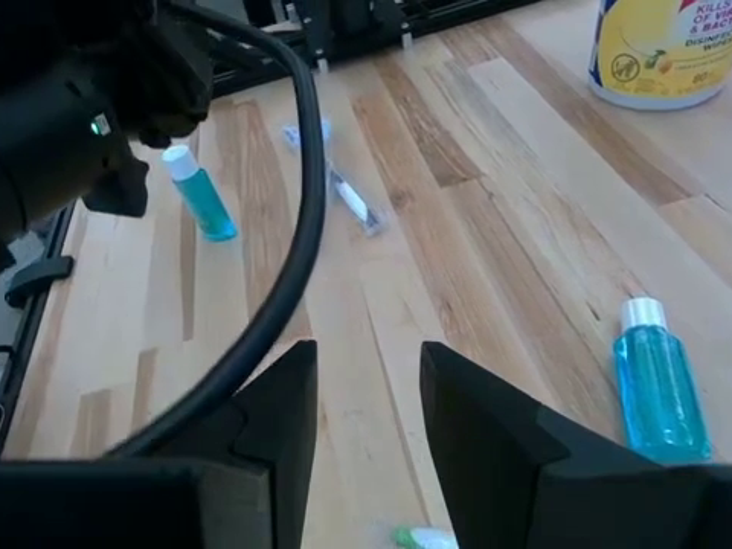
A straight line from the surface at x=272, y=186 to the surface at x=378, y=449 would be 0.281 m long.
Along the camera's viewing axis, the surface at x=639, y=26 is 0.410 m out.
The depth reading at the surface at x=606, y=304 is 0.331 m.
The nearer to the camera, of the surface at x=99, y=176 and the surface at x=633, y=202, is the surface at x=99, y=176.
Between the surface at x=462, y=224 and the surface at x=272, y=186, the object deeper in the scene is the surface at x=272, y=186.
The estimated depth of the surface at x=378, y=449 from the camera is 0.289 m.
